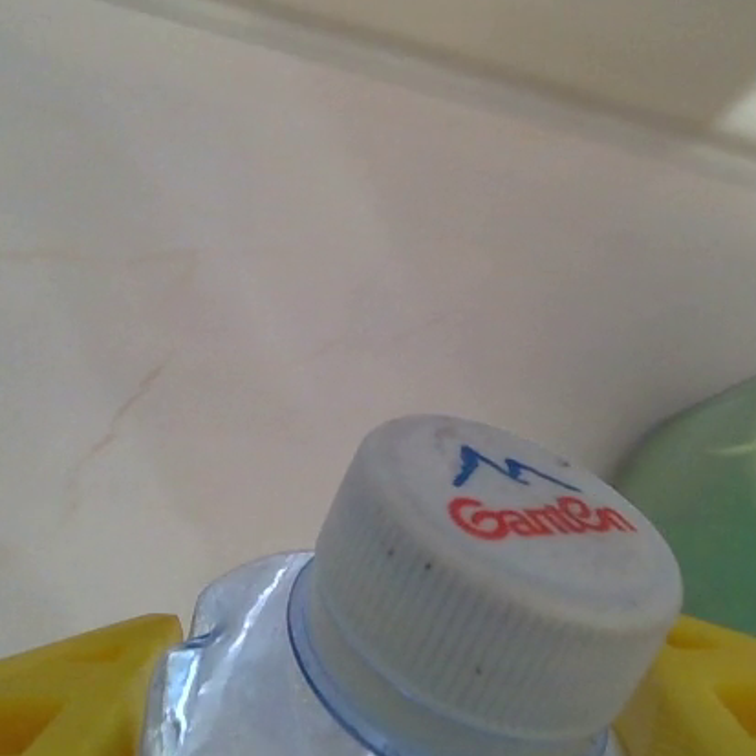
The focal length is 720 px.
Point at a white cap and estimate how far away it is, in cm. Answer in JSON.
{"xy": [496, 599], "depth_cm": 5.9}
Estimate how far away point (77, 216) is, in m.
0.390
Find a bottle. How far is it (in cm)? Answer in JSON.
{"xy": [440, 663], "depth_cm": 6.1}
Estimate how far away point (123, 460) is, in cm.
36.0
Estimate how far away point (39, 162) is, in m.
0.394
